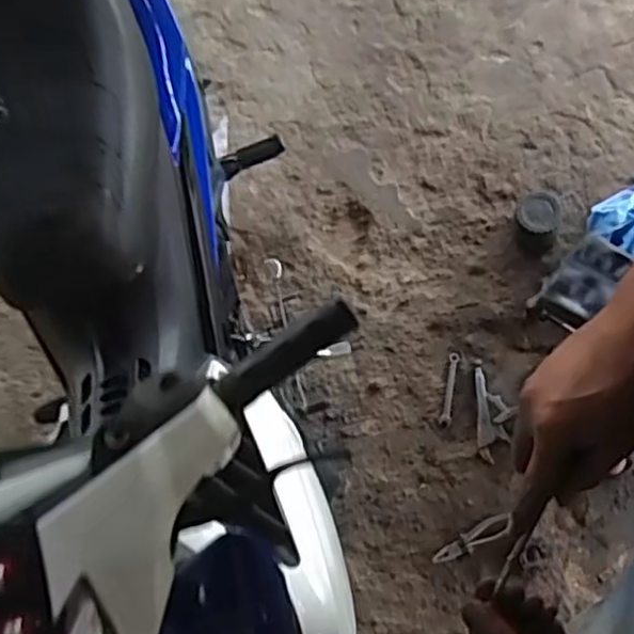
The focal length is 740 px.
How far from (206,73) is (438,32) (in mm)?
547

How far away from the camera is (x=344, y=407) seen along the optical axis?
1.505 meters

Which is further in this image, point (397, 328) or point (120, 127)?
point (397, 328)

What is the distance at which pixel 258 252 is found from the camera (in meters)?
1.668

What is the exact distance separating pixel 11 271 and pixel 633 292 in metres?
0.705

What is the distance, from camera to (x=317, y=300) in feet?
5.269

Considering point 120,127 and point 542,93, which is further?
point 542,93

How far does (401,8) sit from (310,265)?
692 millimetres

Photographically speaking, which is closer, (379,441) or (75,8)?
(75,8)

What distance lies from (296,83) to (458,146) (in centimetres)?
40.8

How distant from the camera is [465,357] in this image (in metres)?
1.511

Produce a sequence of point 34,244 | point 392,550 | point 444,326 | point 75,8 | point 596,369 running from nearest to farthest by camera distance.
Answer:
point 596,369, point 34,244, point 75,8, point 392,550, point 444,326

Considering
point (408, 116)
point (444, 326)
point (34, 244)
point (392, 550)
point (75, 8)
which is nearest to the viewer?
point (34, 244)

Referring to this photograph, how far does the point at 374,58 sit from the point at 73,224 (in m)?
1.090

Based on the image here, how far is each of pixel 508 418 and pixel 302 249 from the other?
58.3 centimetres

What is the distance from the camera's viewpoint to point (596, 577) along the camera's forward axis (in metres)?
1.308

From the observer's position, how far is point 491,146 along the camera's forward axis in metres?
1.670

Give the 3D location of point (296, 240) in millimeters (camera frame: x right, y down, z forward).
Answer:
(-35, -162, 1668)

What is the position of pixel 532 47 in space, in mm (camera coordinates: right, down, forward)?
(507, -626, 1722)

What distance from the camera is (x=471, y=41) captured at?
1771 mm

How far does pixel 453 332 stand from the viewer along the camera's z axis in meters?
1.533

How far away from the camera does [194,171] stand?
123.0 centimetres

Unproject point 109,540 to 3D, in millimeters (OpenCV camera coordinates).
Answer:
(-127, 142, 481)
